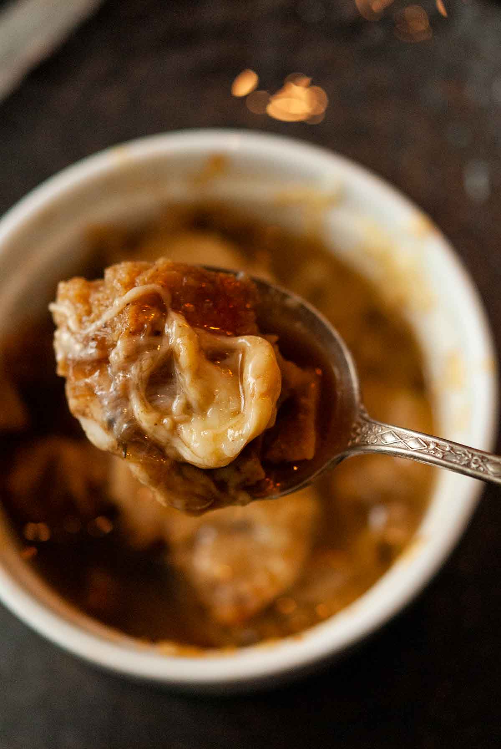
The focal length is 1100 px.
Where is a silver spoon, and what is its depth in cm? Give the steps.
Location: (352, 407)
Endpoints: (210, 267), (500, 483)
Size in the image = sqrt((500 - 210)^2 + (483 - 267)^2) = 362 px
Real size: about 6.6 cm
Distance from the camera = focal length * real size / size in the image = 1100 * 6.6 / 362 = 20.1 cm
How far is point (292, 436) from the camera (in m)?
0.196
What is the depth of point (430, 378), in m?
0.253
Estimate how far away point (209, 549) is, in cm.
24.8
